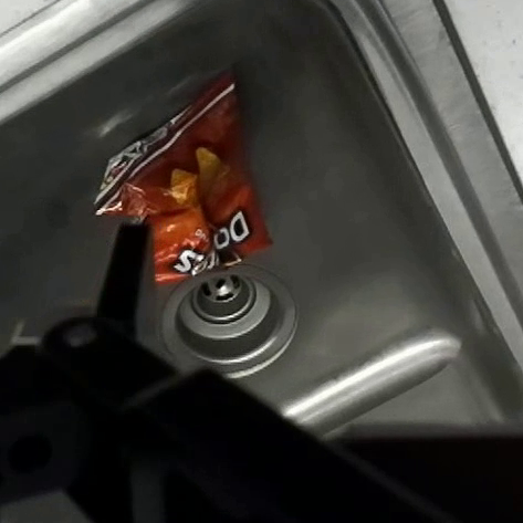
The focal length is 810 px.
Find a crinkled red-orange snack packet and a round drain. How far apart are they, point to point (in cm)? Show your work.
Crinkled red-orange snack packet: at (175, 185), depth ≈ 52.0 cm
Round drain: at (229, 312), depth ≈ 69.5 cm
Offset in the image plane ≈ 12.1 cm
Depth offset = 69.5 − 52.0 = 17.5 cm
Total distance = √(offset in the image plane² + depth offset²) = √(12.1² + 17.5²) = 21.3 cm
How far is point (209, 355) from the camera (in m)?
0.70
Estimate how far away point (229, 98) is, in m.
0.55
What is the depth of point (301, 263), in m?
0.65
